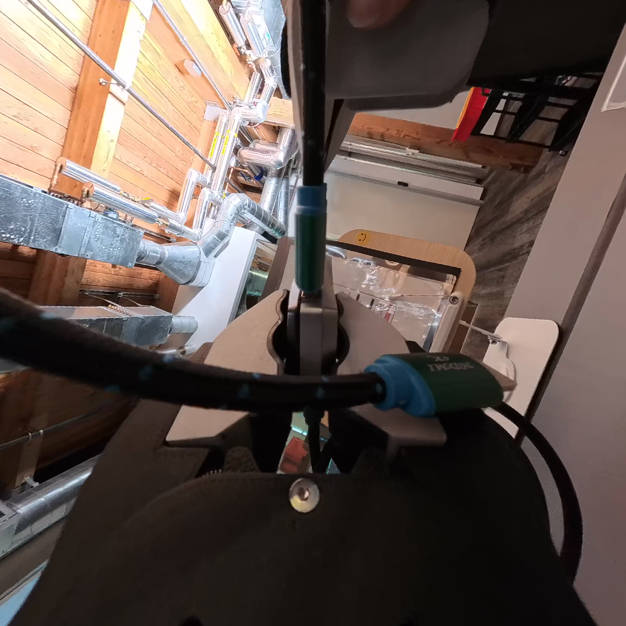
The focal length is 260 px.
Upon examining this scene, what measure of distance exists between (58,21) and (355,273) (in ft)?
7.414

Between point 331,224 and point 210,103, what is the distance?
2092 millimetres

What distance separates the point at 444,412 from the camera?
64 mm

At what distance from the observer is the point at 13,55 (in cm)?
159.1

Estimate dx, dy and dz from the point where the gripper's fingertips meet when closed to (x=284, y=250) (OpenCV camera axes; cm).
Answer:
(-6.7, -13.9, 48.2)

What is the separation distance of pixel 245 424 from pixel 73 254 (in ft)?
7.368

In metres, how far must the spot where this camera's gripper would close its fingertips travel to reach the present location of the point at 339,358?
0.049

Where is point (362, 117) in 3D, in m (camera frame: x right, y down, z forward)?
(0.496, -1.963, 2.638)

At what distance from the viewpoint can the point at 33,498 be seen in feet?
6.295

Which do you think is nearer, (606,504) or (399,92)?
(399,92)

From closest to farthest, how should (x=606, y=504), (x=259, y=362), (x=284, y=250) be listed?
(x=259, y=362), (x=606, y=504), (x=284, y=250)

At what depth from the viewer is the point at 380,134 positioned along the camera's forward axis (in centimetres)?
262.2

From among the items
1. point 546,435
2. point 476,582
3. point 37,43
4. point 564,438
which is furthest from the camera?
point 37,43

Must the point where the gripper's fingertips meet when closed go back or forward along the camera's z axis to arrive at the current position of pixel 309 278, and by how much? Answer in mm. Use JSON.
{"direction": "back", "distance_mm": 55}

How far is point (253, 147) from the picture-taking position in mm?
3197

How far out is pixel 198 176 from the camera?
105.86 inches

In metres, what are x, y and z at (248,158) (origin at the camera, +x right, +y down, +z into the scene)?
(-0.774, -1.868, 3.171)

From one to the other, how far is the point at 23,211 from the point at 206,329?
1833 mm

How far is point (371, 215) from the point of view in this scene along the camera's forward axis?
157.38 inches

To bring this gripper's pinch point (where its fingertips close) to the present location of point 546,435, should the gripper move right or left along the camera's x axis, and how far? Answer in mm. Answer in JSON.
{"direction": "right", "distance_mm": 274}

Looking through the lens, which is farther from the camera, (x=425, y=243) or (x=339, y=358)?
(x=425, y=243)

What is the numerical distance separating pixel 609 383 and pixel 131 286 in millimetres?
3473

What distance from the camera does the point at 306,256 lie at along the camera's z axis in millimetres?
86

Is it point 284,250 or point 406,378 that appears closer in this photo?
point 406,378

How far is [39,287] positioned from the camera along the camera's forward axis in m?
2.010

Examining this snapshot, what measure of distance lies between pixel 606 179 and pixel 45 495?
10.759 ft

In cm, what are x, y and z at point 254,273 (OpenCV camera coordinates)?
(-92.0, -62.8, 412.9)
